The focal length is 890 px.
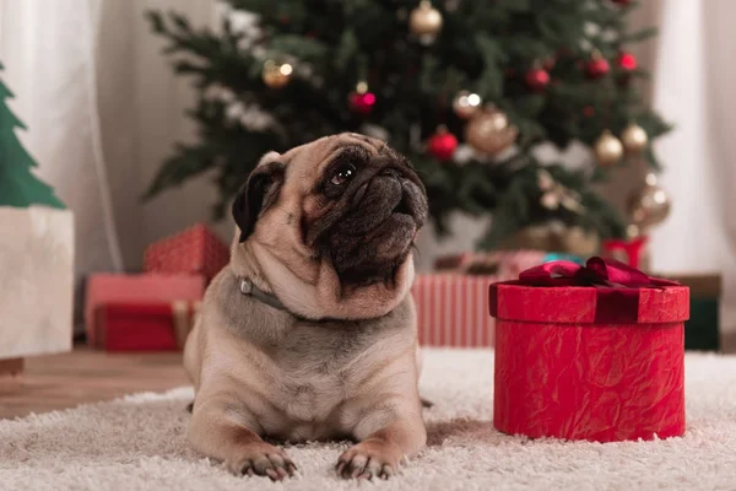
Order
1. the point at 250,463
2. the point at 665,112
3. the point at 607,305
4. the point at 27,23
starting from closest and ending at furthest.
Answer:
the point at 250,463
the point at 607,305
the point at 27,23
the point at 665,112

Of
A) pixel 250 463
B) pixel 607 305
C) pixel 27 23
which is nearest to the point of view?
pixel 250 463

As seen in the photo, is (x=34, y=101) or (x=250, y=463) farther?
(x=34, y=101)

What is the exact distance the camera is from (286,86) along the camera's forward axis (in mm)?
3633

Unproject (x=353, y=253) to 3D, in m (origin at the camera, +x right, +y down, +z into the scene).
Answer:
(-0.02, 0.01, 1.50)

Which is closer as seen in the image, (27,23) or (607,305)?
(607,305)

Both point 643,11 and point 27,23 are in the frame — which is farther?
point 643,11

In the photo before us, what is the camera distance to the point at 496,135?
3.42m

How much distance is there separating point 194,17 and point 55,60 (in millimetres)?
1175

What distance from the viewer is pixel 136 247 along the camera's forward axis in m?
4.54

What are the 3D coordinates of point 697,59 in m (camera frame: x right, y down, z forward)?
(1.73, -0.97, 4.65)

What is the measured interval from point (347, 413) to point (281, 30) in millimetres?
2423

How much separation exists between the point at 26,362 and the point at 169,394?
0.93 m

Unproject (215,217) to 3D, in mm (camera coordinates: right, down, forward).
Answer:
(-686, -124, 3984)

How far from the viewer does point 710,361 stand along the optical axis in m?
2.81

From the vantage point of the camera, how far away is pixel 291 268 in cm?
153

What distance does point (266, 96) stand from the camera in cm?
372

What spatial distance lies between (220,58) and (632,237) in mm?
1979

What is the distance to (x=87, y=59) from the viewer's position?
3846mm

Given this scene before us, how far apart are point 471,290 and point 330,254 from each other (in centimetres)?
183

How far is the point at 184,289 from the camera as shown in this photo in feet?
11.4

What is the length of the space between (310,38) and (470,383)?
5.51ft

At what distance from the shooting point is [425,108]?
3691 mm
